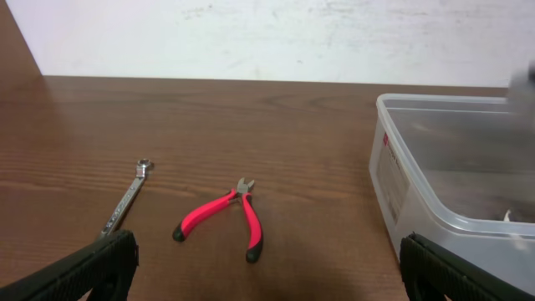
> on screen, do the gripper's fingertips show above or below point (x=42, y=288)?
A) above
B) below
A)
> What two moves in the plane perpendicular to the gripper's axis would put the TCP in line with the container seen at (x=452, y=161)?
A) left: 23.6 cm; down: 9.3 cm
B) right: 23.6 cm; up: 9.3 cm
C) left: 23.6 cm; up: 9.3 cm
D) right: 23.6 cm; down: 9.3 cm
D)
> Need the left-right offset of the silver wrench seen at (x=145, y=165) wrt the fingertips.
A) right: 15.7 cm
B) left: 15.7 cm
B)
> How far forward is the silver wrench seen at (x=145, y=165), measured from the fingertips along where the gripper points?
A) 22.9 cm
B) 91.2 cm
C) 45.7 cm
A)
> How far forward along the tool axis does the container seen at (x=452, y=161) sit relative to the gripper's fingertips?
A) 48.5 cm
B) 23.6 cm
B)
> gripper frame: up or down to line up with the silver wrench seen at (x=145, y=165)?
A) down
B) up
A)
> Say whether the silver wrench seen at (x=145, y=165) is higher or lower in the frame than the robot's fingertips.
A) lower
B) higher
B)
